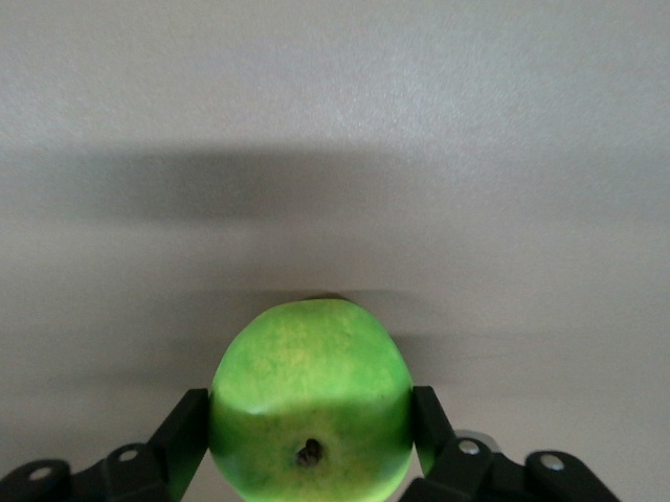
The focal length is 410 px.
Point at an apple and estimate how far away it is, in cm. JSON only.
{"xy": [310, 403], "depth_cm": 12.6}
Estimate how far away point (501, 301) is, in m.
0.180
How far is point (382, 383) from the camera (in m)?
0.135
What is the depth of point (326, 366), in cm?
13.2
